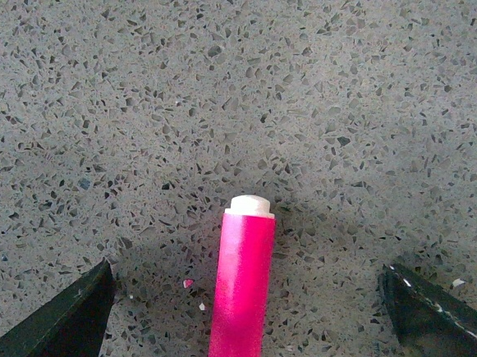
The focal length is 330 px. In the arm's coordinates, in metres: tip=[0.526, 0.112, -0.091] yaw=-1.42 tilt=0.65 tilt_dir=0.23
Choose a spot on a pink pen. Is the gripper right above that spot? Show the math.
Pink pen: pixel (240, 304)
Spot straight below the gripper: (240, 274)
Error right in the image ~ 0.000 m
Error up in the image ~ -0.008 m
Image right, in the arm's axes = (cos(yaw), sin(yaw)) = (cos(-1.42), sin(-1.42)) = (0.150, -0.989)
Image up, in the arm's axes = (-sin(yaw), cos(yaw)) = (0.989, 0.150)
Move = error right * image right + error up * image up = 0.000 * (0.150, -0.989) + (-0.008) * (0.989, 0.150) = (-0.008, -0.001) m
Target = tip + move = (0.526, 0.112) + (-0.008, -0.001) = (0.518, 0.111) m
Distance to move = sqrt((-0.008)**2 + (-0.001)**2) = 0.008 m
Lined up (within 0.02 m)? 0.008 < 0.02, so yes
